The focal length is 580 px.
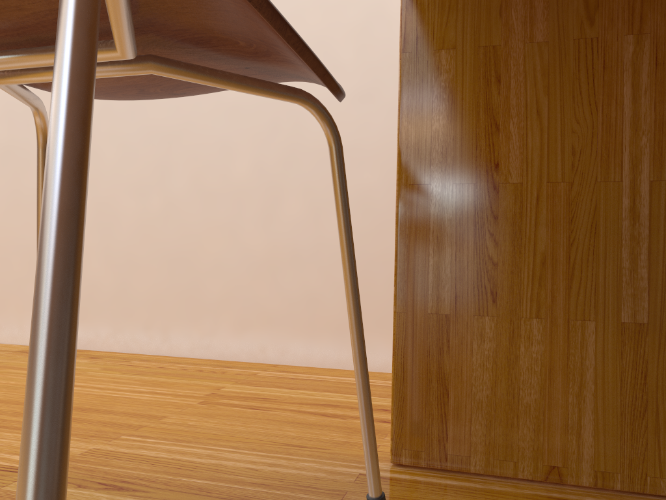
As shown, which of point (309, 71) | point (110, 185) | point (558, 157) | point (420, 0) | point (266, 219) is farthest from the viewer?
point (110, 185)

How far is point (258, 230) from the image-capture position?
4.34ft

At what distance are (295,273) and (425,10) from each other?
74cm

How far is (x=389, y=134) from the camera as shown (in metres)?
1.25

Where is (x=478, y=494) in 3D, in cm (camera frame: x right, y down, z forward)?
(14, 24, 56)

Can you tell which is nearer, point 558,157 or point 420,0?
point 558,157

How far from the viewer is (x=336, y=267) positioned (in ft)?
4.16

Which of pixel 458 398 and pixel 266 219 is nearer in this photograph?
pixel 458 398

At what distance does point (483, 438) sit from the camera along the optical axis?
0.61 m

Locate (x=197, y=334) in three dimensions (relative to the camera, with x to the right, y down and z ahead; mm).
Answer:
(-319, 199, 1355)

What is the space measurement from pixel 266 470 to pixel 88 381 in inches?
22.6

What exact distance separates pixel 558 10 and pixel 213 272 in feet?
3.13

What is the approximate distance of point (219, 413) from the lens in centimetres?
85

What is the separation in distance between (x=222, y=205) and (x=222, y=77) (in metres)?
0.97

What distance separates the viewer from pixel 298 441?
723 millimetres

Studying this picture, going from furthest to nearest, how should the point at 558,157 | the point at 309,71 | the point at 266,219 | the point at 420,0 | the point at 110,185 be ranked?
the point at 110,185
the point at 266,219
the point at 420,0
the point at 558,157
the point at 309,71

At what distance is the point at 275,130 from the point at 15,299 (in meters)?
0.82

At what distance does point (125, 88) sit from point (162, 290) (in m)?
0.98

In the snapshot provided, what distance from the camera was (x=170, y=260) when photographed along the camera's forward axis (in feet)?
4.54

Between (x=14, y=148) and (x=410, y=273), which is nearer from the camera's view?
(x=410, y=273)

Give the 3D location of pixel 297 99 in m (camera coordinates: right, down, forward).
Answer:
(-0.03, -0.12, 0.45)

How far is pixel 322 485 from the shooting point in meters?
0.58

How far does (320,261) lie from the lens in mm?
1278
